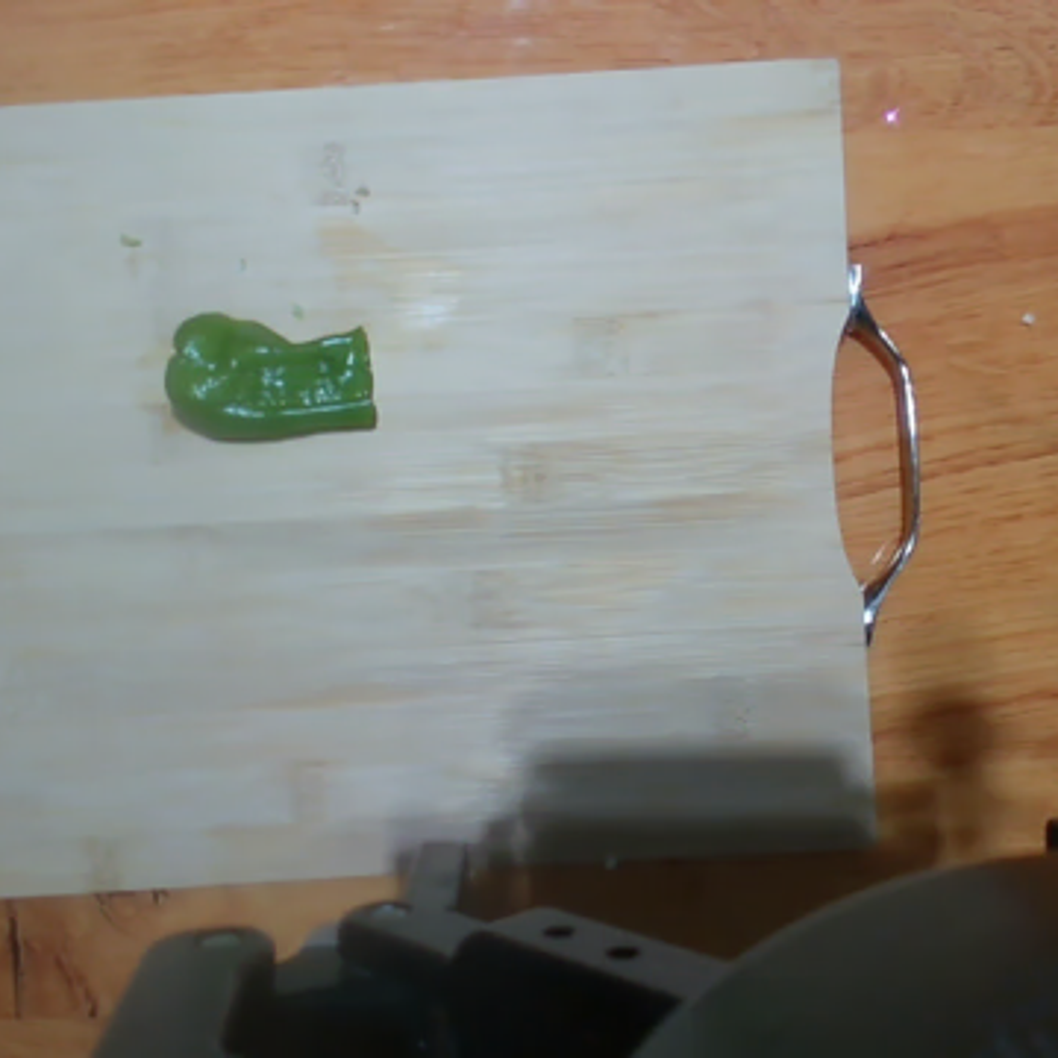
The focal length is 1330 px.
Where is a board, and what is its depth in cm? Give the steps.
Position in the image: (189, 659)
Opposite edges: (295, 93), (341, 874)
Size in pixels = sqrt((341 - 295)^2 + (874 - 93)^2) = 782 px
Physical size ≈ 24.2 cm
Distance = focal length * physical size / size in pixels = 1330 * 24.2 / 782 = 41.2 cm
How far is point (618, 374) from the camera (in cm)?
40.9
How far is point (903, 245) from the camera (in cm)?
42.3
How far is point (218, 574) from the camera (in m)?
0.411
